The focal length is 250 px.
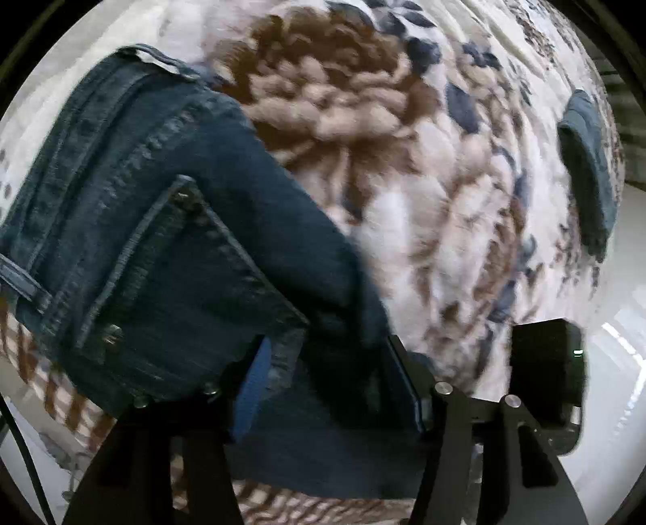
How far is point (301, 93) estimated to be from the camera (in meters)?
0.114

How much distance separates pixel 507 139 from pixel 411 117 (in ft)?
0.389

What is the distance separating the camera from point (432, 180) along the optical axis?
5.75 inches

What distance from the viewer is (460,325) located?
0.625 feet

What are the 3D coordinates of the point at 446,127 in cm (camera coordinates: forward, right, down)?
(14.0, 8.7, -10.5)

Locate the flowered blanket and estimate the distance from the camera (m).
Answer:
(363, 121), 0.127 m

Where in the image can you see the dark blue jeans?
[170, 242]

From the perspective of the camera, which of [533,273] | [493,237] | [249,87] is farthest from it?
[533,273]

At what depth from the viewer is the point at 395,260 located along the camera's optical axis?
0.506 ft

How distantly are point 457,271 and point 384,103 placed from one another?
13.1cm

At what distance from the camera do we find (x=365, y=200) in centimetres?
14.0

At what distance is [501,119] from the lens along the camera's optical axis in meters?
0.151

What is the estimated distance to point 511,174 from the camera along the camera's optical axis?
16.8 centimetres

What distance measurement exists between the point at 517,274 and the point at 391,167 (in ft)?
0.616

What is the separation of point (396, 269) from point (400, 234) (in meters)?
0.022

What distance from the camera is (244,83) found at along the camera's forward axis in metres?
0.104

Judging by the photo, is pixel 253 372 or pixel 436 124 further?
pixel 436 124

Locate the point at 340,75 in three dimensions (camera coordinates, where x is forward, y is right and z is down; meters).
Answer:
(0.115, 0.009, -0.121)

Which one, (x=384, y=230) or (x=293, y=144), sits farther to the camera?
(x=384, y=230)
